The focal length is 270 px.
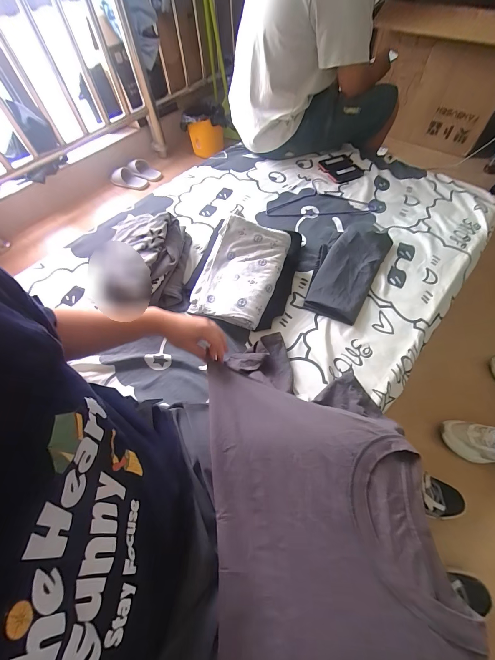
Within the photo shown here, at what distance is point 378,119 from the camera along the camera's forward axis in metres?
1.01

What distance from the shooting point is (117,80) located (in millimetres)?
1511

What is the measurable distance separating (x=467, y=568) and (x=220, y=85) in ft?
9.00

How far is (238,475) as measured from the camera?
0.38 metres

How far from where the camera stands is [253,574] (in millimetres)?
320

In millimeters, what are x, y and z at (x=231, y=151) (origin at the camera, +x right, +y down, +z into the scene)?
(-69, -786, 1194)

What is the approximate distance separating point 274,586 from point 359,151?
1.38 m

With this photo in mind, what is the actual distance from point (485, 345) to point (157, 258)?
4.097ft

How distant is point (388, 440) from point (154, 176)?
6.484 ft

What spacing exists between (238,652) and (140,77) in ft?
7.13

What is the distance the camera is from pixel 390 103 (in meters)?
0.97

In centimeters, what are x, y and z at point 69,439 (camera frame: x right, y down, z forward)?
(-14.4, 8.8, 22.0)

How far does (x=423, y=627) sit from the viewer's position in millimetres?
293

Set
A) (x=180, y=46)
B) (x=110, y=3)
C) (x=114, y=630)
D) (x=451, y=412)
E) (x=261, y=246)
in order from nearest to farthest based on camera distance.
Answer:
(x=114, y=630), (x=261, y=246), (x=451, y=412), (x=110, y=3), (x=180, y=46)

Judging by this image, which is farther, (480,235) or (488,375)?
(488,375)

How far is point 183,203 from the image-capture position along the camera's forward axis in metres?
0.99

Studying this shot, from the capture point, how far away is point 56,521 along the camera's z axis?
0.666 ft

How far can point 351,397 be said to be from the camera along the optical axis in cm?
58.8

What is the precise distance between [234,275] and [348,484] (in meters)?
0.52

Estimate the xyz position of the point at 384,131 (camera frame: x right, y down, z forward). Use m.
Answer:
(0.542, -0.786, 1.073)

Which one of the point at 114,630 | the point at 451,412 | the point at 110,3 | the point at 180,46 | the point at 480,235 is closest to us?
the point at 114,630

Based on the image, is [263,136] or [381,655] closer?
[381,655]

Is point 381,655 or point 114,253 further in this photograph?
point 114,253
